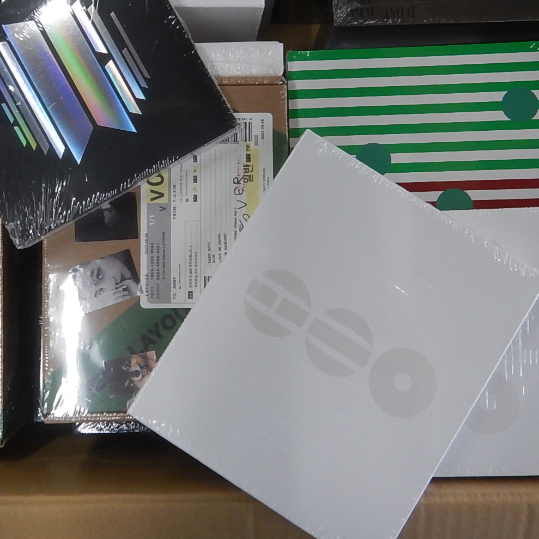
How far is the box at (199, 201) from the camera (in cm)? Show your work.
Edge pixels: (227, 78), (49, 423)
Real span ≈ 25.6 cm
Span in pixels = √((227 − 49)² + (423 − 78)²) = 388 px
Focal length ≈ 600 px
Distance from the camera = focal length × real span ÷ span in pixels = 600 × 25.6 ÷ 388 = 39.6 cm
